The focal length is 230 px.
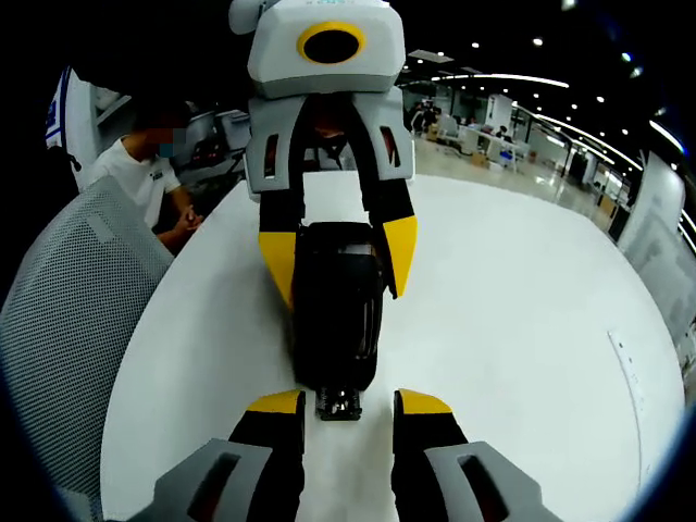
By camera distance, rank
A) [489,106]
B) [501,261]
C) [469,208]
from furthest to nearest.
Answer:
[489,106] → [469,208] → [501,261]

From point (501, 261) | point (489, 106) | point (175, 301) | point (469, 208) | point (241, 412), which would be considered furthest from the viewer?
point (489, 106)

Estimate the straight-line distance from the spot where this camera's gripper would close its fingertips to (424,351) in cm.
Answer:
6.3

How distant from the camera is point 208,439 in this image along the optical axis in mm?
101

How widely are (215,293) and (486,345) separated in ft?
0.81

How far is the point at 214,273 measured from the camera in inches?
8.36

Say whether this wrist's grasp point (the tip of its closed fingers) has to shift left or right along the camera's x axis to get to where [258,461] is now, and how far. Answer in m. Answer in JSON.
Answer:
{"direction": "left", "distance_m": 0.030}

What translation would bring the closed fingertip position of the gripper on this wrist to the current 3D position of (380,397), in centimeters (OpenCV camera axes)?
(1.5, 1.8, 1.0)

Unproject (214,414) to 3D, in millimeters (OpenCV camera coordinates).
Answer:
(-92, 93, 115)

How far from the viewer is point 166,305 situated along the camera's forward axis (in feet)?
0.58

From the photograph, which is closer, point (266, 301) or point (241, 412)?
point (241, 412)

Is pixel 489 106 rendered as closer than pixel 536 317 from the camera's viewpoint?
No

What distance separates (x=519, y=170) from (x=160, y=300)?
4778 millimetres

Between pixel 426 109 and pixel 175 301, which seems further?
pixel 426 109

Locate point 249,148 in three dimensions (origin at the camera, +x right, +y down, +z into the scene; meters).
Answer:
(-0.059, -0.075, 0.110)

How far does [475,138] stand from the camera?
282.2 cm

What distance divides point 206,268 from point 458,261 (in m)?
0.28

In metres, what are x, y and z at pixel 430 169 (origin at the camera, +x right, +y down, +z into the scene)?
(0.959, -1.308, 2.475)

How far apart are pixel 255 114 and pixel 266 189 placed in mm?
49

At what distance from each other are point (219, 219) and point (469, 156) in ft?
12.84

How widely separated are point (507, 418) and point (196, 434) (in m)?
0.22

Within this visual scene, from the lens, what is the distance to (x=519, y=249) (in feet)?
0.89

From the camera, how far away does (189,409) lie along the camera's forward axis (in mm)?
113

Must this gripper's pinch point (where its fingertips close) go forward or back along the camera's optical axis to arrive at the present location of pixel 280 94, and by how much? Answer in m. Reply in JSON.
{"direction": "back", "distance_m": 0.033}

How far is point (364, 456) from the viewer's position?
0.351 feet

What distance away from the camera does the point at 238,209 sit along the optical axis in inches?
12.57

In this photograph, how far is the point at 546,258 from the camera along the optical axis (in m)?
0.26
